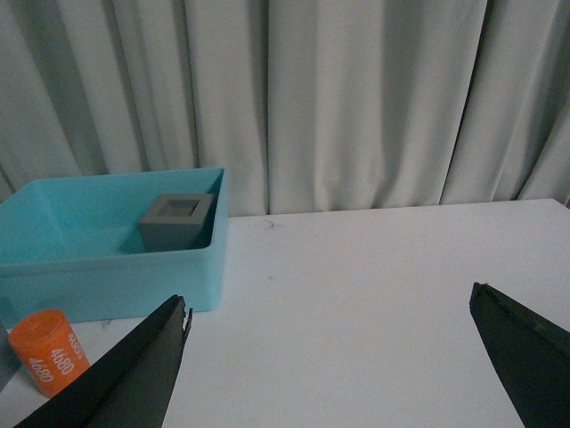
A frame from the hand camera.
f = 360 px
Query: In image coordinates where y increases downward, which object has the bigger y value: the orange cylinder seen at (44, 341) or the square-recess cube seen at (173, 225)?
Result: The orange cylinder.
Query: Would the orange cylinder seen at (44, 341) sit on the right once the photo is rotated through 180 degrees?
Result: Yes.
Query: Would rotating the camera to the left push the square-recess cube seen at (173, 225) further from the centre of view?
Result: No.
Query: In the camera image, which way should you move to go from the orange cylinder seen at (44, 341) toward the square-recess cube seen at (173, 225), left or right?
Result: Right.
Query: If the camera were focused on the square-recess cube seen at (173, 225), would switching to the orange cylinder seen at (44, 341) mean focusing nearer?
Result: Yes.
